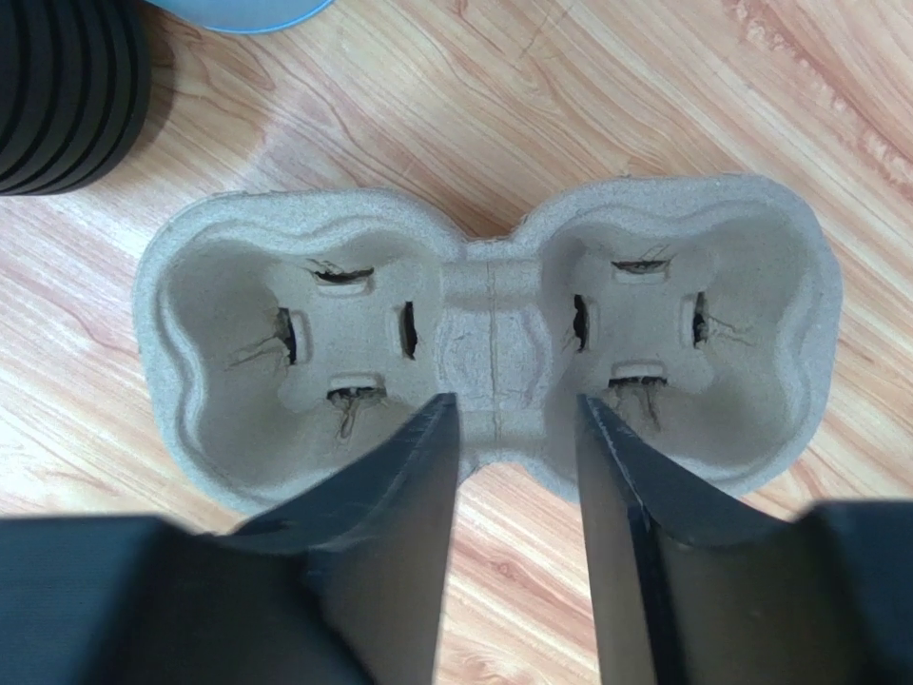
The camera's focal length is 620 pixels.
<question>Are you pointing at the grey-brown moulded cardboard cup tray at <325, 310> closely enough that the miss is under 4 cm?</question>
<answer>no</answer>
<question>Forward distance along the approach axis, fingertips to the grey-brown moulded cardboard cup tray at <325, 310>?</question>
<answer>7.1 cm ahead.</answer>
